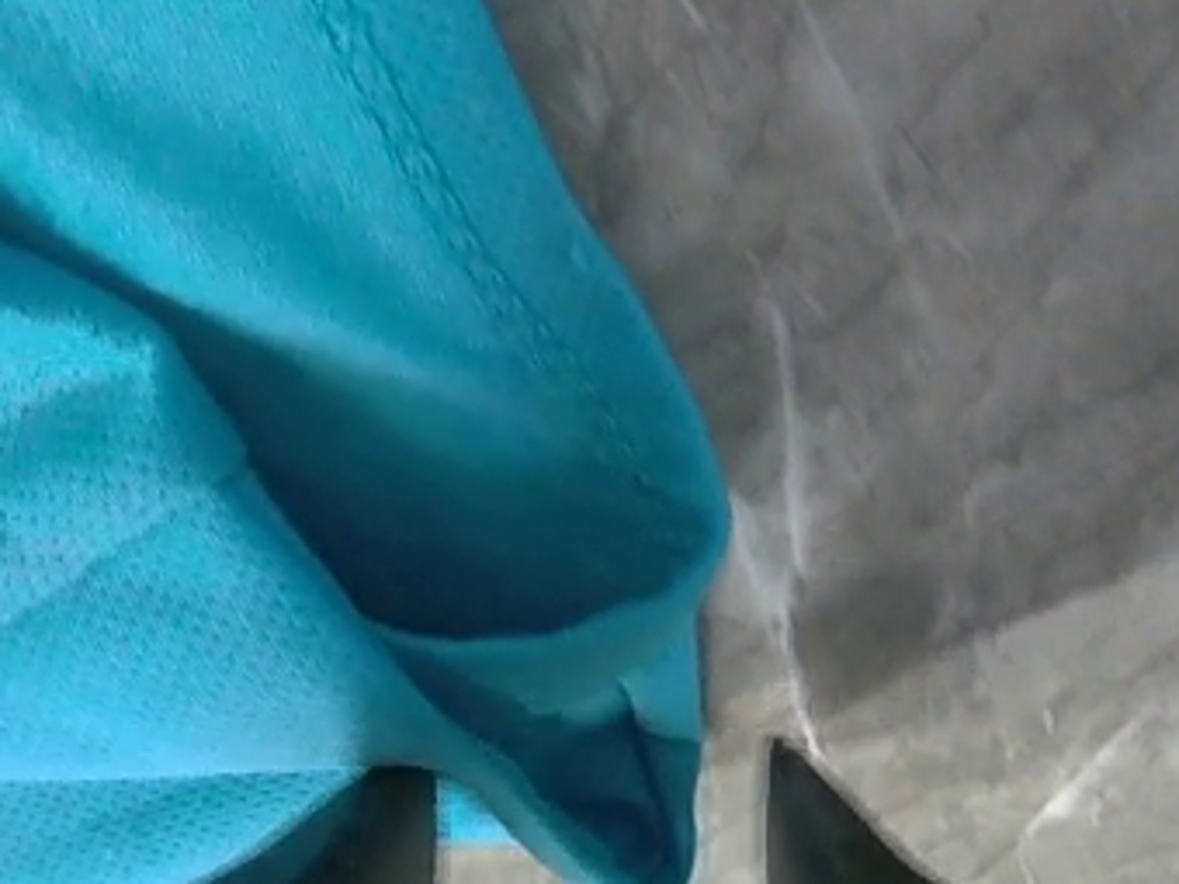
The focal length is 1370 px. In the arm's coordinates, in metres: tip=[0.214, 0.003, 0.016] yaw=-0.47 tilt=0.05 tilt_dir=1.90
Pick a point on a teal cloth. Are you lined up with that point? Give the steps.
Teal cloth: pixel (98, 407)
Going straight down, the gripper lands at: (596, 775)
Gap right in the image ≈ -0.038 m
Gap up in the image ≈ 0.051 m
Image right, in the arm's axes = (cos(yaw), sin(yaw)) = (cos(-0.47), sin(-0.47)) = (0.892, -0.453)
Image up, in the arm's axes = (-sin(yaw), cos(yaw)) = (0.453, 0.892)
Move = gap right × image right + gap up × image up = -0.038 × (0.892, -0.453) + 0.051 × (0.453, 0.892) = (-0.011, 0.063) m
Target = tip + move = (0.214, 0.003) + (-0.011, 0.063) = (0.203, 0.066) m
Distance to move = √((-0.011)² + 0.063²) = 0.064 m
Lined up (within 0.02 m)? 0.064 ≥ 0.02, so no
